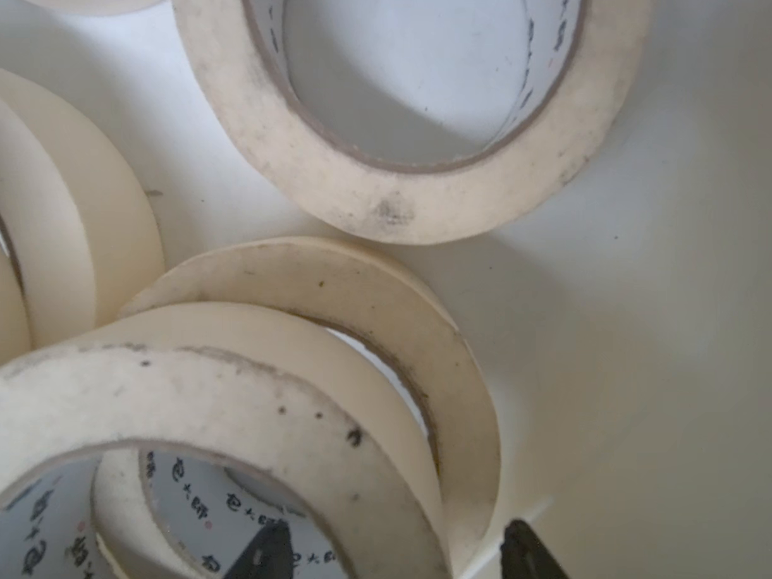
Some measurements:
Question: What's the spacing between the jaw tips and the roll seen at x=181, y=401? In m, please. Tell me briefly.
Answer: From the fingertips, the distance to the roll seen at x=181, y=401 comes to 0.055 metres.

